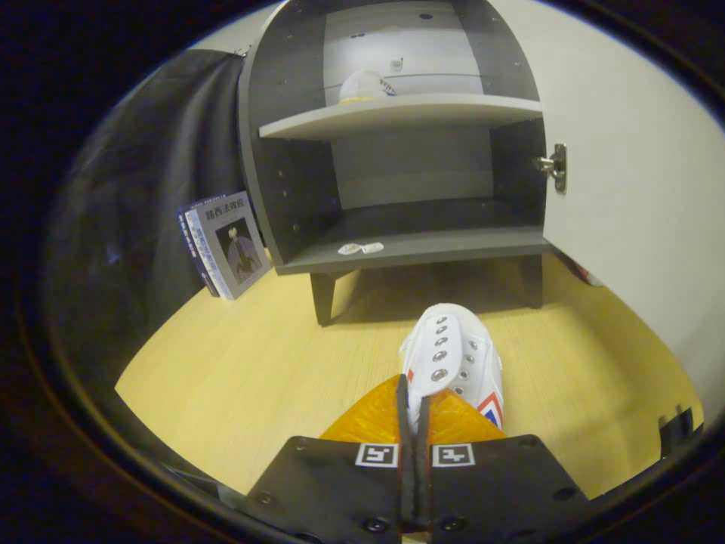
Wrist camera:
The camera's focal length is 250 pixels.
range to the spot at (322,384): 27.8 centimetres
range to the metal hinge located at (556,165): 17.8 centimetres
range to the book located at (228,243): 54.3 centimetres
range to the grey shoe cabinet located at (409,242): 30.1 centimetres
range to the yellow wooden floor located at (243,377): 30.9 centimetres
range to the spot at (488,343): 15.6 centimetres
